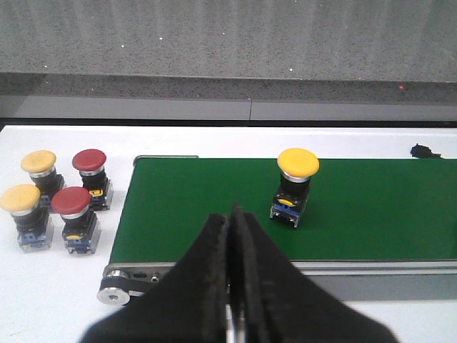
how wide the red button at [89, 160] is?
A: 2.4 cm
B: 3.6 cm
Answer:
B
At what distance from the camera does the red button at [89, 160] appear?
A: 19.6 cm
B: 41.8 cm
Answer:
B
